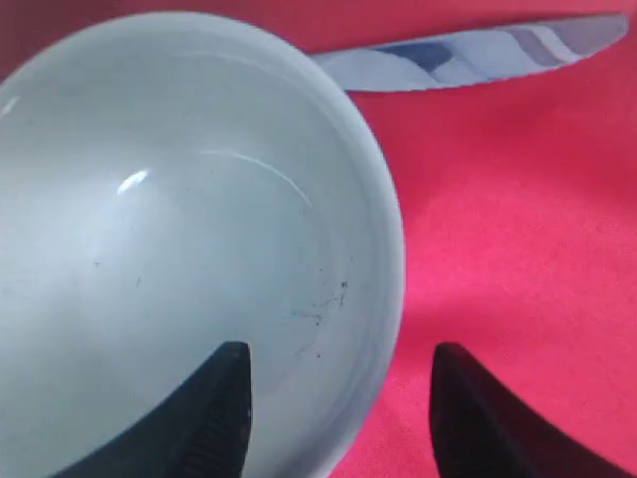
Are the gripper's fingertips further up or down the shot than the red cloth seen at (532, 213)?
Down
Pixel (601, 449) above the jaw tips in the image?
No
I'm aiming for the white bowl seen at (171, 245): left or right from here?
Left
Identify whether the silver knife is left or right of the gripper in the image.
Right
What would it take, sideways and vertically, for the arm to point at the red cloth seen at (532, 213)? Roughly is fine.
6 cm to the right; 3 cm up
